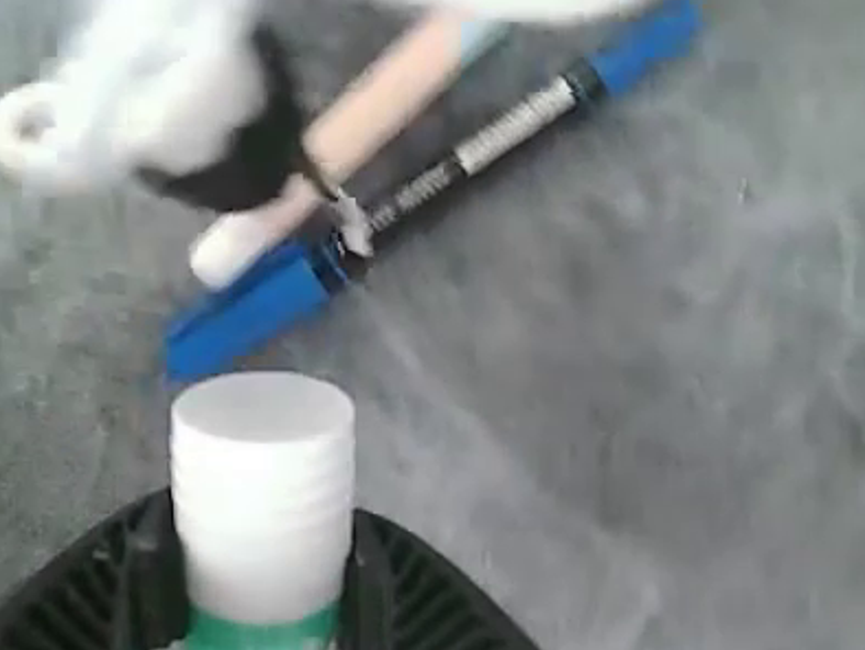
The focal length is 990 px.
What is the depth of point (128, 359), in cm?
23.8
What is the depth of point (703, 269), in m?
0.23
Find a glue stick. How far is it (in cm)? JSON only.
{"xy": [262, 440], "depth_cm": 11.3}
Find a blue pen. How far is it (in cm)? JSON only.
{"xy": [299, 275], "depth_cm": 22.5}
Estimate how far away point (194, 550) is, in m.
0.12
